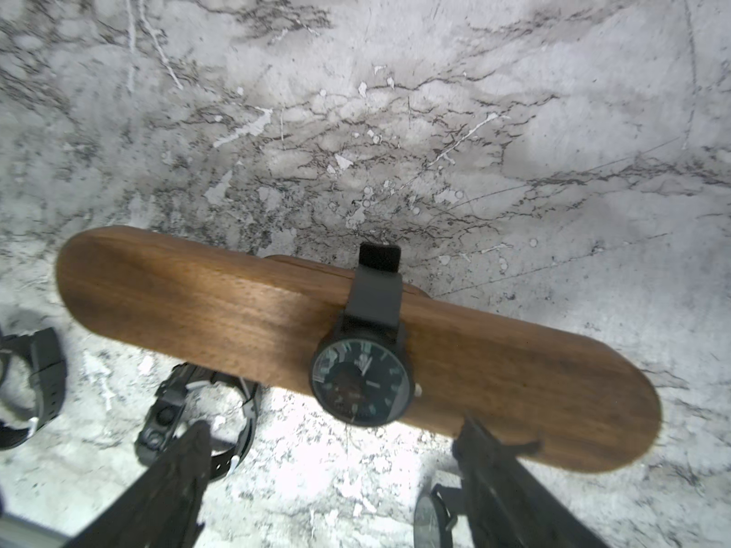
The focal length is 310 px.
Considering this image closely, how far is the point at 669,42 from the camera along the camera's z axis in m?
0.203

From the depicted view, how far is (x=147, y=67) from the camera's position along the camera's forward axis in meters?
0.210

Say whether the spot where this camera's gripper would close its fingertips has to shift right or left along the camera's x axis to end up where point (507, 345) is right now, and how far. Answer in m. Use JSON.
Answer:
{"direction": "right", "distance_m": 0.062}

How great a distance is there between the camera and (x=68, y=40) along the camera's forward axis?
210 mm

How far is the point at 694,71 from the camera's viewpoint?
20.3 centimetres

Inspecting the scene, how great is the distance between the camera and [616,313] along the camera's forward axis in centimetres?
20.7

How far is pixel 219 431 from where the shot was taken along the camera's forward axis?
8.44 inches

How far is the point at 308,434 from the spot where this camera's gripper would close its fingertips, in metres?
0.134

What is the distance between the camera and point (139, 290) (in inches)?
4.92

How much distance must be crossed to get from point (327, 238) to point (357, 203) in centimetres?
3.0

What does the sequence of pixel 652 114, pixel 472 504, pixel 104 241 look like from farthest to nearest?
1. pixel 652 114
2. pixel 104 241
3. pixel 472 504

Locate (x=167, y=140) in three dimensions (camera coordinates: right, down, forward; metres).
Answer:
(-0.146, -0.092, 0.211)

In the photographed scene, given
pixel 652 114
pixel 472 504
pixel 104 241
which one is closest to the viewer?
pixel 472 504

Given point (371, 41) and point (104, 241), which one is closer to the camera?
point (104, 241)

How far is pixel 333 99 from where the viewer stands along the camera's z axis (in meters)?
0.208

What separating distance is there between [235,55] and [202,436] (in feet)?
0.758

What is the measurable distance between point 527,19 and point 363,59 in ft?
0.348

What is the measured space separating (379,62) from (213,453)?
0.921 ft

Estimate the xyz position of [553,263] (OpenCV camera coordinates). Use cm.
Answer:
(11.8, -0.6, 20.7)

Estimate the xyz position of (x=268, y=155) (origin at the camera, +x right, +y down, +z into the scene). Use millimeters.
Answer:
(-69, -79, 210)

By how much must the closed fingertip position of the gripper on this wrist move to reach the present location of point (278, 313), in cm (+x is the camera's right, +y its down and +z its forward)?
(-2.7, -3.3, 2.8)

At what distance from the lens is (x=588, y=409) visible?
12.6 cm

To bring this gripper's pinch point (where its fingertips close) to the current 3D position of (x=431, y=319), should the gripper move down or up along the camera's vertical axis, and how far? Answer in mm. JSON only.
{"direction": "up", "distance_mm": 32}

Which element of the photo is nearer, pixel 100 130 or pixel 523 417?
pixel 523 417

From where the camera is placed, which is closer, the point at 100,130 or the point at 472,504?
the point at 472,504

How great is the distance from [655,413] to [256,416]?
0.193 meters

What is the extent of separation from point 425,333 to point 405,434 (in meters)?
0.119
